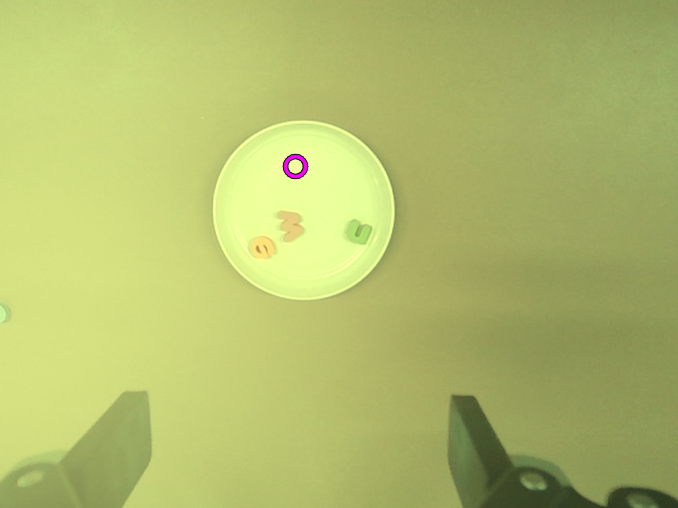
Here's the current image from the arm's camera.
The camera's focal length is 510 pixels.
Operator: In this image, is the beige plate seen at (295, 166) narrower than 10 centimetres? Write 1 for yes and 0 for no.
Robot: 0
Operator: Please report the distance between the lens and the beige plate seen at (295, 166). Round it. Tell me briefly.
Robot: About 57 centimetres from the camera.
